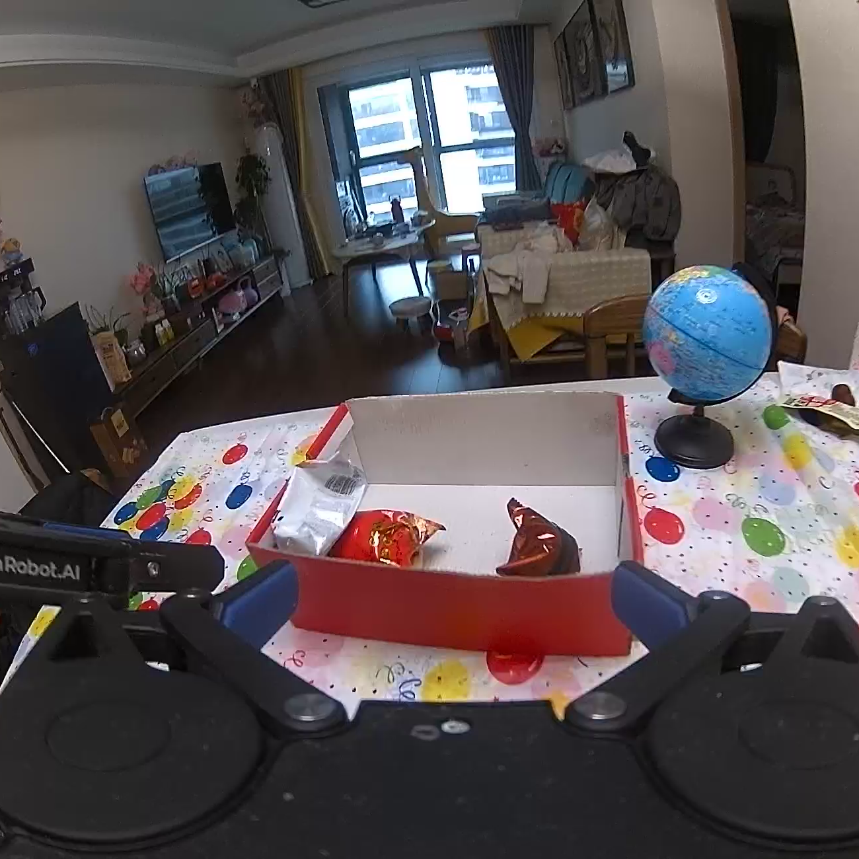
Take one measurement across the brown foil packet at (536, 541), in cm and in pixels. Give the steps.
Physical size ≈ 5.0 cm
Edges: (513, 538), (578, 548)
Size in the image = √((578 - 513)² + (548 - 538)²) = 66 px
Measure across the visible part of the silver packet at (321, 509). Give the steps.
Physical size ≈ 5.8 cm
Edges: (285, 491), (349, 523)
Size in the image = √((349 - 285)² + (523 - 491)²) = 72 px
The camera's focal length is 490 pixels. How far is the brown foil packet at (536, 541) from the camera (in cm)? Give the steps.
Distance = focal length · physical size / size in the image = 490 · 5.0 / 66 = 37.1 cm
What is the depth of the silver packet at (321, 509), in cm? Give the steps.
Distance = focal length · physical size / size in the image = 490 · 5.8 / 72 = 39.5 cm
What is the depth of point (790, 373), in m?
0.600
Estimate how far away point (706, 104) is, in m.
1.464
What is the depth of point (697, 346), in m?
0.403
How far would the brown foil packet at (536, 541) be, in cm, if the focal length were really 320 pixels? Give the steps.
Distance = focal length · physical size / size in the image = 320 · 5.0 / 66 = 24.2 cm
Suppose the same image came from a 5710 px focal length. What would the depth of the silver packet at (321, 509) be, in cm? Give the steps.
Distance = focal length · physical size / size in the image = 5710 · 5.8 / 72 = 460.0 cm
